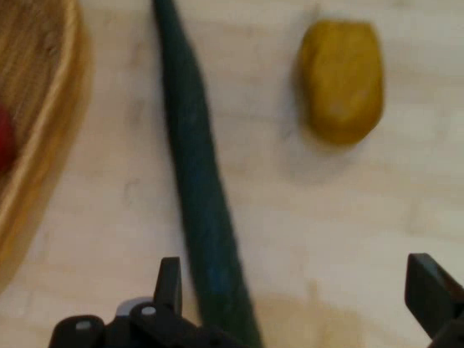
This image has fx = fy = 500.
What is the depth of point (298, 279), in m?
0.388
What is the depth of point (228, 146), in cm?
41.6
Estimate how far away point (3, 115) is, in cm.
43.6
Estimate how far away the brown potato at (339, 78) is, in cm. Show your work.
Actual span ≈ 9.3 cm
Edge pixels: (337, 19), (343, 147)
Apparent span = √((343 − 337)² + (147 − 19)²) = 128 px
Distance = focal length × actual span / apparent span = 500 × 9.3 / 128 = 36.3 cm
